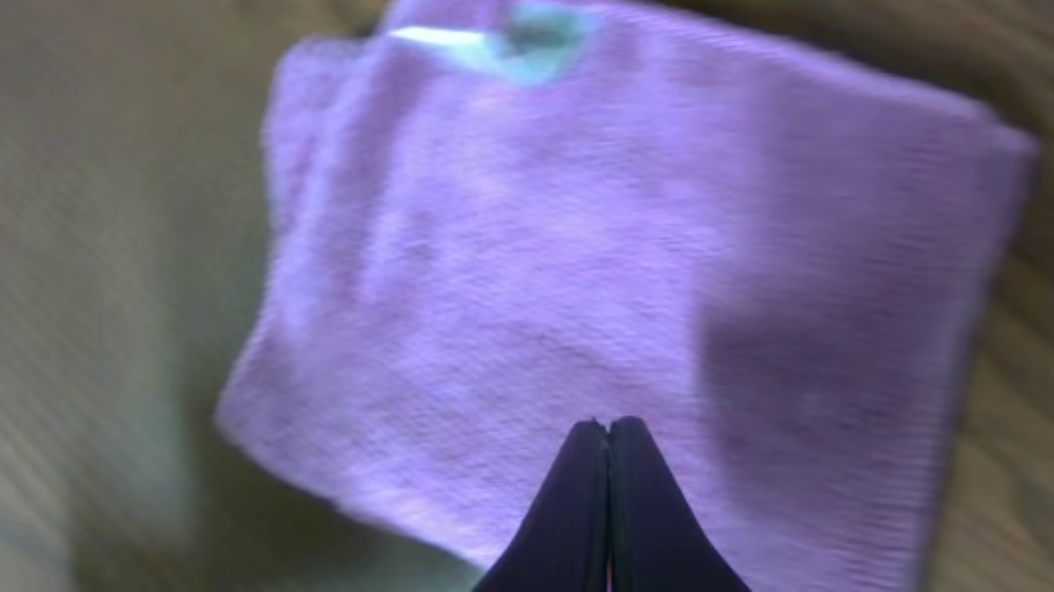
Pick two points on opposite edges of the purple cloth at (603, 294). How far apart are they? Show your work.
Actual size ≈ 18.0 cm
Endpoints: (274, 206), (958, 390)
Size in the image = √((958 − 274)² + (390 − 206)²) = 708 px
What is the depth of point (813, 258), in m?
0.14
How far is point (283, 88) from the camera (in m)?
0.18
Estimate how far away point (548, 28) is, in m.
0.16
